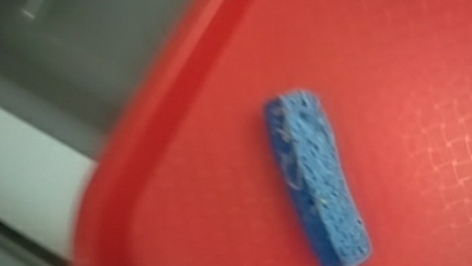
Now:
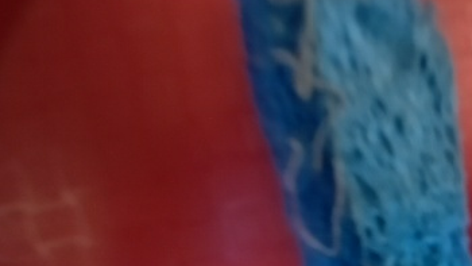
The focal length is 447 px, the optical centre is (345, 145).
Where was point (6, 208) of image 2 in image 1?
[171, 201]
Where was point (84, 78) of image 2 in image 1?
[208, 145]
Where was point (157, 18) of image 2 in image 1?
[238, 121]
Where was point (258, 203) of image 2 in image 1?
[278, 194]
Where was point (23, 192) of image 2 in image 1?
[179, 193]
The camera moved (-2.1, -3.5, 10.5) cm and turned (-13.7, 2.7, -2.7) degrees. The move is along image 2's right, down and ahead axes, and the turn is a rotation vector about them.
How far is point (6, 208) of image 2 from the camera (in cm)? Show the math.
Same point in image 1: (171, 201)
Lens distortion: too large to triangulate
Depth ≈ 7.4 cm
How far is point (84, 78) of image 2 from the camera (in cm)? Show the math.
Same point in image 1: (208, 145)
Lens distortion: too large to triangulate
Depth ≈ 7.2 cm
